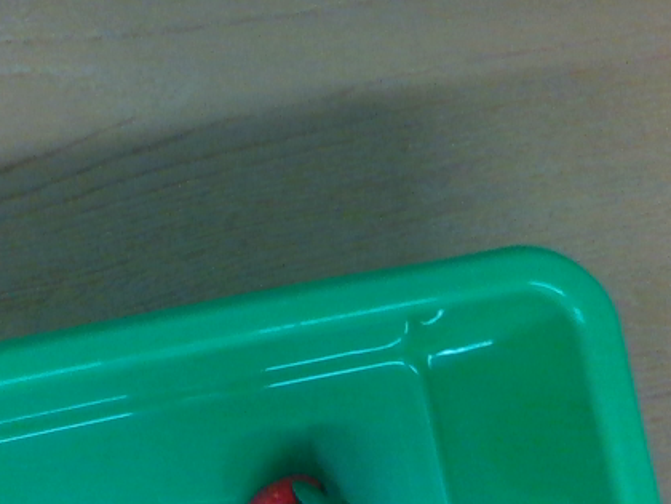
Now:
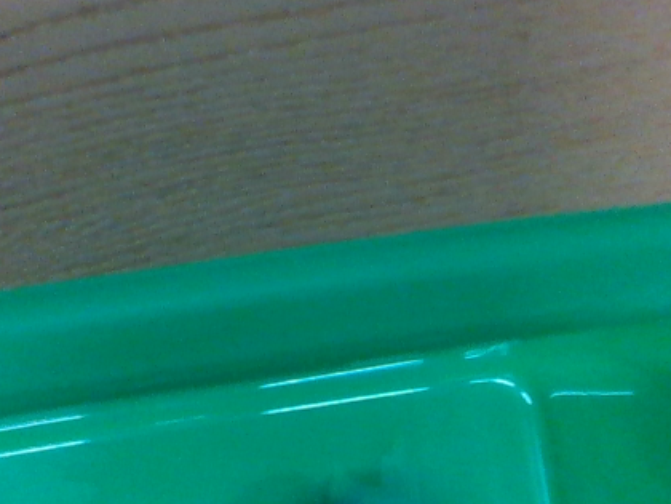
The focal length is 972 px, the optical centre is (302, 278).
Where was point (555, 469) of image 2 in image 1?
[435, 415]
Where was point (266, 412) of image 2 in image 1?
[254, 388]
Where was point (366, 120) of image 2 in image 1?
[310, 206]
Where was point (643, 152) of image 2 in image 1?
[483, 216]
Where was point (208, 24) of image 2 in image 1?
[210, 154]
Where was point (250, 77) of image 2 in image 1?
[236, 184]
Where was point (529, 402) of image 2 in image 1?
[417, 373]
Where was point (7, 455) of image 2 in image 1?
[101, 420]
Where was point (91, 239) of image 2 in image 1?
[145, 288]
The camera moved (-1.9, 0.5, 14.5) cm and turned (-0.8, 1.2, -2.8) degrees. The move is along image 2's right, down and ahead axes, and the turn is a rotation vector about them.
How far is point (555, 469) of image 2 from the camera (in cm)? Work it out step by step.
In image 1: (435, 415)
Lens distortion: small
Corrected for the turn = (435, 415) rotated by (0.8, -1.2, 2.8) degrees = (408, 407)
Parallax in x = 408 - 555 = -147 px
Pixels from centre = 408 - 302 = 106 px
Depth = (focal length * move right - pixels from centre * move ahead) / parallax = (972 * (-1.9) - 106 * 14.5) / (-147) = (-1846.8 - 1537) / (-147) = -3383.8 / (-147) = 23.0 cm
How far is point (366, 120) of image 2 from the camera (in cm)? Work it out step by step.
In image 1: (310, 206)
Lens distortion: small
Corrected for the turn = (310, 206) rotated by (0.8, -1.2, 2.8) degrees = (293, 192)
Parallax in x = 293 - 366 = -73 px
Pixels from centre = 293 - 302 = -9 px
Depth = (focal length * move right - pixels from centre * move ahead) / parallax = (972 * (-1.9) - (-9) * 14.5) / (-73) = (-1846.8 - (-130.5)) / (-73) = -1716.3 / (-73) = 23.5 cm
